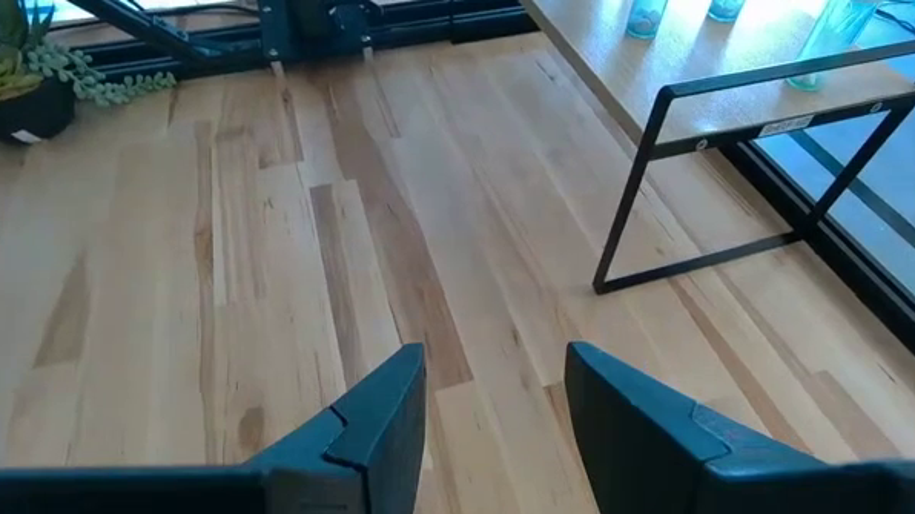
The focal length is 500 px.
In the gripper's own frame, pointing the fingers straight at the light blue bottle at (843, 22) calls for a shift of 0.211 meters right and 0.093 meters up.
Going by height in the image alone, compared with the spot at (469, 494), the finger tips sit higher.
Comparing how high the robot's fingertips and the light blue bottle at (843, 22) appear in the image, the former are lower.
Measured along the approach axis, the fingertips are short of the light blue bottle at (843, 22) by 0.221 meters.
